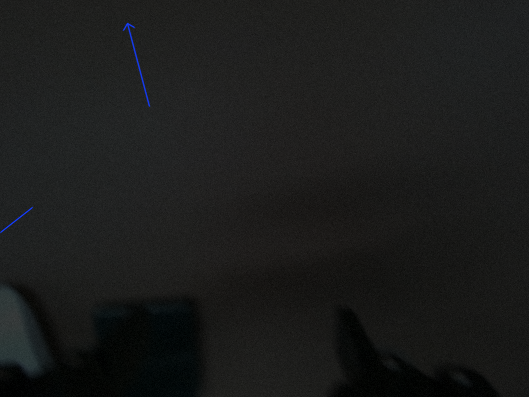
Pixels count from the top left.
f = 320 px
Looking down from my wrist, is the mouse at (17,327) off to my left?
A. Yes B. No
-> A
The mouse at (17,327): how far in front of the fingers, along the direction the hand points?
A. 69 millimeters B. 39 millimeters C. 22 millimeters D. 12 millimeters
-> A
